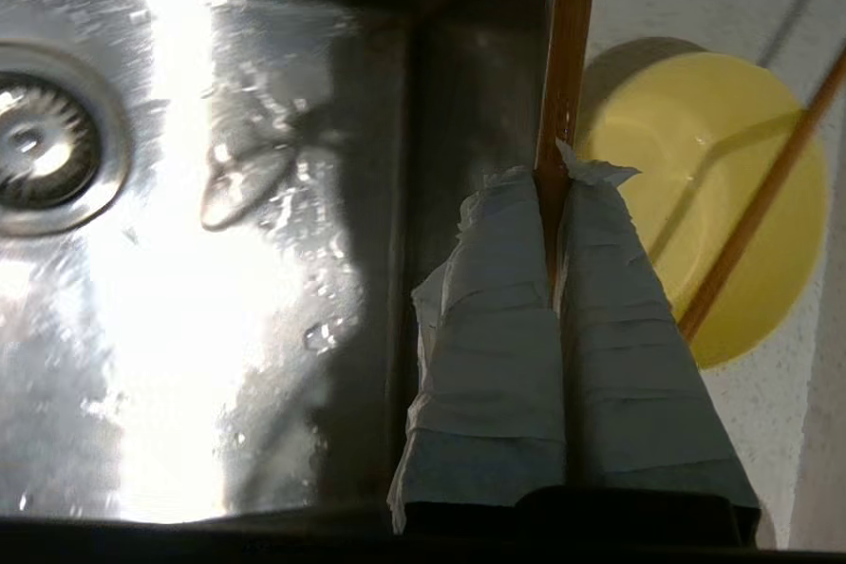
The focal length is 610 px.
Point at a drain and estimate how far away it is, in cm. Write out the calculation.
Location: (18, 155)
Endpoints: (17, 46), (17, 234)
Size in pixels = 234 - 46 = 188 px
Physical size ~ 11.4 cm
Depth = focal length * physical size / size in pixels = 610 * 11.4 / 188 = 37.0 cm
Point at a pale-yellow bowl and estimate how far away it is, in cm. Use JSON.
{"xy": [694, 122], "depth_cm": 26.2}
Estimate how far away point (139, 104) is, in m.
0.39
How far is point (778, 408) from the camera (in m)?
0.32
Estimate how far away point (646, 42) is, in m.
0.27
